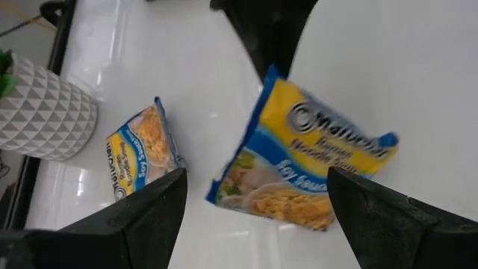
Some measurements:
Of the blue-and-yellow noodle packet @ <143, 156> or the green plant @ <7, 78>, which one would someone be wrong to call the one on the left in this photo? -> the blue-and-yellow noodle packet
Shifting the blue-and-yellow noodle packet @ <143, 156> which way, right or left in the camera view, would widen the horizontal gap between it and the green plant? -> right
